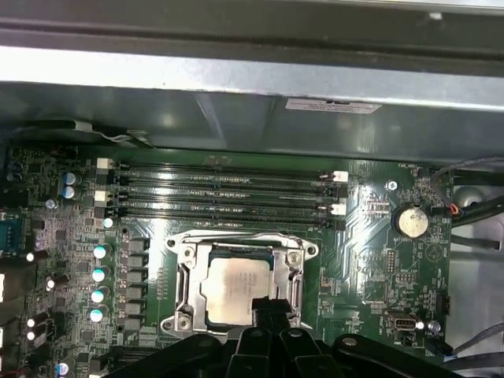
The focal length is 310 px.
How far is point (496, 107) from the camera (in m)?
0.065
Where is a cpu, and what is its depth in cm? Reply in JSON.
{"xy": [231, 287], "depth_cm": 20.5}
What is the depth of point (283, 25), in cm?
6.2
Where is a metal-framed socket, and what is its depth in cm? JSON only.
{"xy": [182, 272], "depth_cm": 20.8}
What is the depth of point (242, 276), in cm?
20.5
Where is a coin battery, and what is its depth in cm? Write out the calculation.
Position in the image: (410, 222)
Opposite edges: (392, 214), (428, 226)
Apparent size = √((428 - 392)² + (226 - 214)²) = 38 px
True size ≈ 2.5 cm
Distance = focal length · true size / apparent size = 310 · 2.5 / 38 = 20.4 cm
